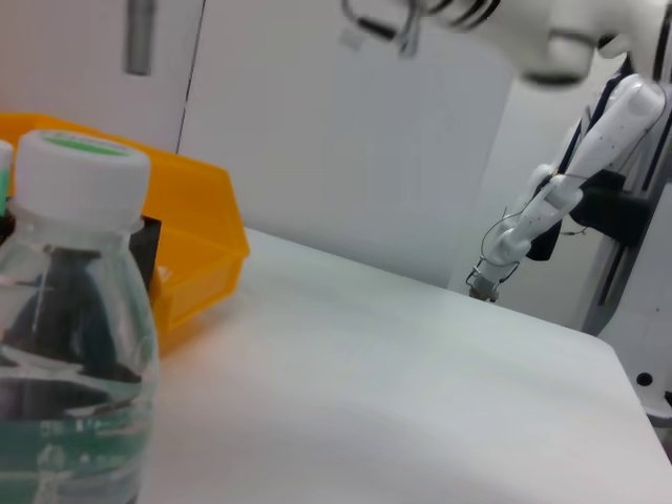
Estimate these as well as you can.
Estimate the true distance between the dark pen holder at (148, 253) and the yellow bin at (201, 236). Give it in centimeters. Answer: 16.2 centimeters
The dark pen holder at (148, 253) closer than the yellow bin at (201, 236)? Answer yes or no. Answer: Yes
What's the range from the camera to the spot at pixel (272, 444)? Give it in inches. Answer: 15.0 inches
